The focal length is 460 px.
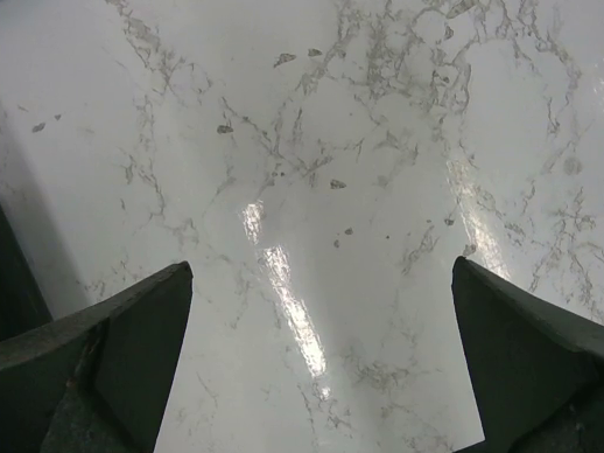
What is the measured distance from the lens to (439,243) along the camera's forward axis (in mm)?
318

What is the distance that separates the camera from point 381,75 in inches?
12.00

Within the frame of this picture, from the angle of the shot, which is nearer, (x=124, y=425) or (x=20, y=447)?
(x=20, y=447)

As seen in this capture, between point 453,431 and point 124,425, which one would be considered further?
point 453,431

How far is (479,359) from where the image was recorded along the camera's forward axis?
0.122 m

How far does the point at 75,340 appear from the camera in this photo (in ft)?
0.283

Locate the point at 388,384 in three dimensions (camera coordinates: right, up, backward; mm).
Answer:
(63, -115, -331)

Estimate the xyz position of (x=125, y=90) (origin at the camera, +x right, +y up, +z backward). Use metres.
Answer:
(-0.119, 0.092, -0.311)

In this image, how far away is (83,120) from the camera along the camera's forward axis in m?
0.314

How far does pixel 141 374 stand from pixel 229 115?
22.8cm

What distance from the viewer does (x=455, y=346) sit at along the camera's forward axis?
326mm

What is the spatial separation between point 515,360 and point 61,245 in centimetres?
31.2

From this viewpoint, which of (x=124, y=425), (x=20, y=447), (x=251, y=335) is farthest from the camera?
(x=251, y=335)

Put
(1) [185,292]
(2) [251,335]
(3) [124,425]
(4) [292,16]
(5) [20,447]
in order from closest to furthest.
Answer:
1. (5) [20,447]
2. (3) [124,425]
3. (1) [185,292]
4. (4) [292,16]
5. (2) [251,335]

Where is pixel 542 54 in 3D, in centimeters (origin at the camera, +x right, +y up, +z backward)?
(16.5, 11.8, -30.0)

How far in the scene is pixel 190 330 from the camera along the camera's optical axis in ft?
1.083

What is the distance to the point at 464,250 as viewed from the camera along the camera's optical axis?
31.8cm

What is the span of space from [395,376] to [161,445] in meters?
0.178

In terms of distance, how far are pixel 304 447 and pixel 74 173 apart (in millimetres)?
255

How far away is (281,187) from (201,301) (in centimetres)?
9.9

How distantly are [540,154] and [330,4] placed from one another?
6.98 inches

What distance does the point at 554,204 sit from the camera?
0.312 meters

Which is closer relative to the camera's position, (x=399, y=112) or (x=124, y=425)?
(x=124, y=425)
